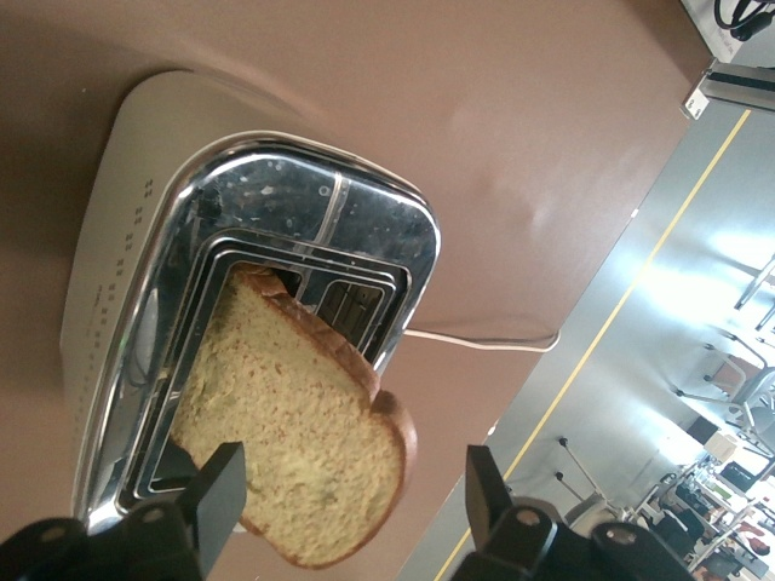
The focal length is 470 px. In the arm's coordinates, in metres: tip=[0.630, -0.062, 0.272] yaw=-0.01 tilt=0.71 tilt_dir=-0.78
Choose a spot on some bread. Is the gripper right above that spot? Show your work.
Bread: at (298, 441)
Where the gripper would land: (183, 203)
Error right in the image ≈ -0.017 m, ignoring height (the point only appears right of the landing spot because of the viewpoint)
Error up in the image ≈ 0.012 m, ignoring height (the point only appears below the landing spot because of the viewpoint)
Image right, in the arm's axes = (cos(yaw), sin(yaw)) = (cos(-0.01), sin(-0.01)) = (1.000, -0.010)
Image up, in the arm's axes = (-sin(yaw), cos(yaw)) = (0.010, 1.000)
Move = error right × image right + error up × image up = -0.017 × (1.000, -0.010) + 0.012 × (0.010, 1.000) = (-0.017, 0.012) m
Target = tip + move = (0.630, -0.062) + (-0.017, 0.012) = (0.613, -0.050) m
Distance to move = √((-0.017)² + 0.012²) = 0.021 m
Lined up (within 0.02 m)? 0.021 ≥ 0.02, so no
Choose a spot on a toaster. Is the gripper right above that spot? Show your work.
Toaster: at (303, 230)
Where the gripper would land: (183, 203)
Error right in the image ≈ 0.024 m
Error up in the image ≈ 0.046 m, ignoring height (the point only appears below the landing spot because of the viewpoint)
Image right, in the arm's axes = (cos(yaw), sin(yaw)) = (cos(-0.01), sin(-0.01)) = (1.000, -0.010)
Image up, in the arm's axes = (-sin(yaw), cos(yaw)) = (0.010, 1.000)
Move = error right × image right + error up × image up = 0.024 × (1.000, -0.010) + 0.046 × (0.010, 1.000) = (0.024, 0.046) m
Target = tip + move = (0.630, -0.062) + (0.024, 0.046) = (0.654, -0.016) m
Distance to move = √(0.024² + 0.046²) = 0.052 m
Lined up (within 0.02 m)? 0.052 ≥ 0.02, so no
